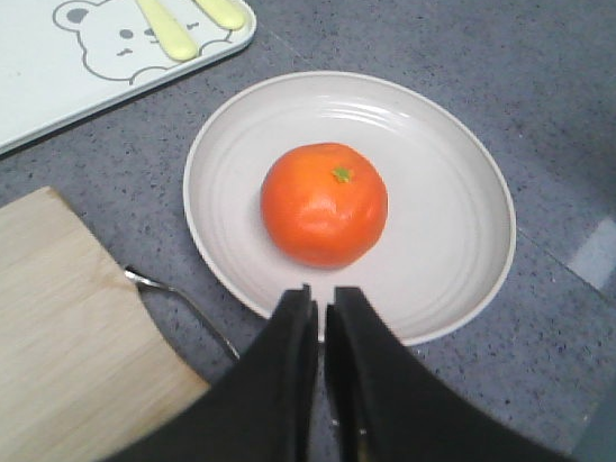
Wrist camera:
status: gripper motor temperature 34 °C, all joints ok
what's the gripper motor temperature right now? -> 34 °C
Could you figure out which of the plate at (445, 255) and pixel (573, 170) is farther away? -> Pixel (573, 170).
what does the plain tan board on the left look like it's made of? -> it looks like it's made of wood.
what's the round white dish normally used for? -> serving or holding food
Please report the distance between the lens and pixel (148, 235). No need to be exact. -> 0.32 meters.
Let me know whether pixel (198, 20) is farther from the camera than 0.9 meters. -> No.
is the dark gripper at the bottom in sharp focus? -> no, the gripper looks blurry.
